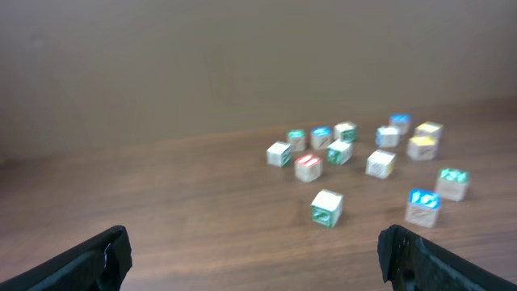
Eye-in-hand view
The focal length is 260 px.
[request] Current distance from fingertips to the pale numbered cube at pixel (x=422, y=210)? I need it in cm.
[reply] approx 30.0 cm
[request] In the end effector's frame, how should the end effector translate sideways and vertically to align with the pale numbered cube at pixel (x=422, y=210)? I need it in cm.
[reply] right: 19.8 cm; down: 13.7 cm
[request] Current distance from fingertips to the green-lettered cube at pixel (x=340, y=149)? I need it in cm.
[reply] approx 38.4 cm
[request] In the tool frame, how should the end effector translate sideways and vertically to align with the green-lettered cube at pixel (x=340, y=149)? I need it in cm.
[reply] right: 13.9 cm; down: 13.1 cm
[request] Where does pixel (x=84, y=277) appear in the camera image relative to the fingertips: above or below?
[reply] below
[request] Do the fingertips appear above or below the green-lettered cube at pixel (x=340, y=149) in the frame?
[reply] below
